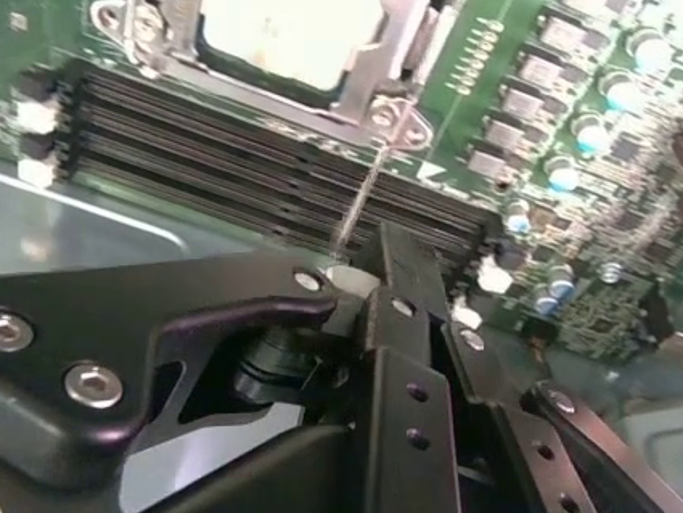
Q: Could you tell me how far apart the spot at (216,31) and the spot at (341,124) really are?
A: Roughly 4 cm.
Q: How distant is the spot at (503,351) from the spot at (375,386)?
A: Roughly 17 cm.
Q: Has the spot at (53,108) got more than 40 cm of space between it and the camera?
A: No.
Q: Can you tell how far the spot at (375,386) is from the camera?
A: Roughly 9 cm.
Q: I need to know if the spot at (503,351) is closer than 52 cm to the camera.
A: Yes.
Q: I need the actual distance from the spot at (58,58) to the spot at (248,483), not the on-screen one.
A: Roughly 17 cm.
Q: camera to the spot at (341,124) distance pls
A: Roughly 20 cm.
